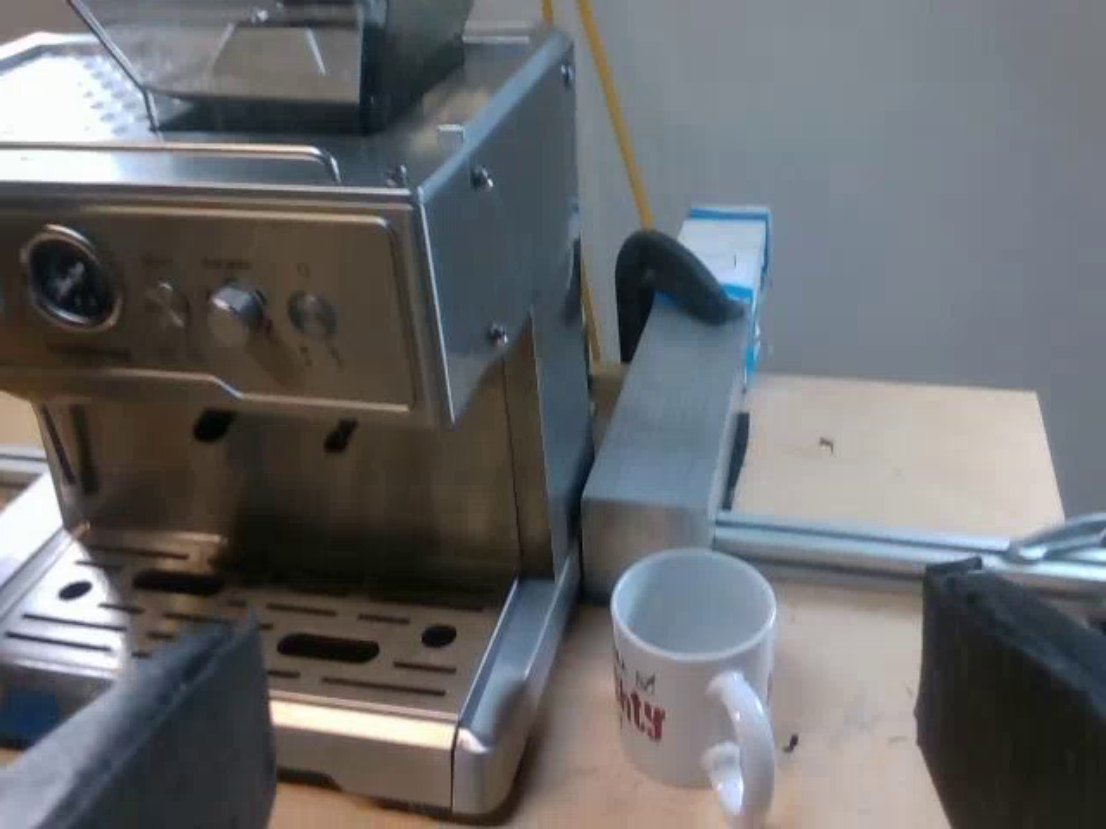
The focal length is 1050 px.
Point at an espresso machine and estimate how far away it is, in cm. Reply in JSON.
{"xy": [294, 327], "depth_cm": 41.6}
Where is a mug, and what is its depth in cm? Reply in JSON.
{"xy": [693, 612], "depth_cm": 57.0}
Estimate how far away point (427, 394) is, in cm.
41.9
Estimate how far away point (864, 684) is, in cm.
59.6
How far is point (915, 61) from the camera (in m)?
1.160
